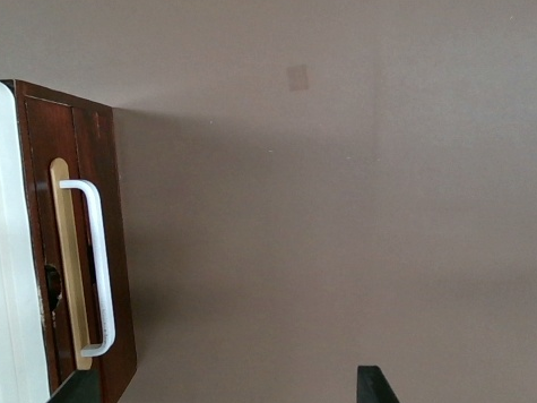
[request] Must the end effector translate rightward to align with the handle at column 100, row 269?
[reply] no
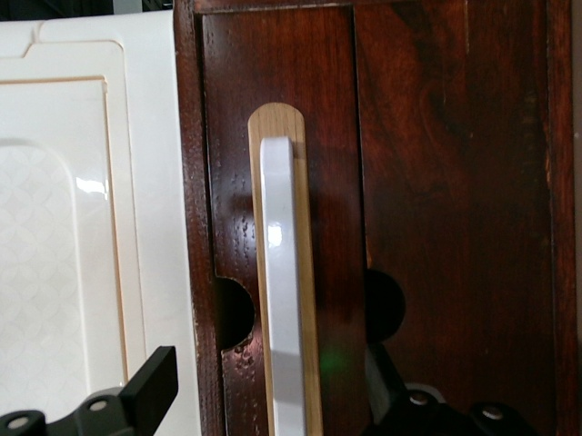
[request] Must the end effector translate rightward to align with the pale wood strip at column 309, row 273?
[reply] yes
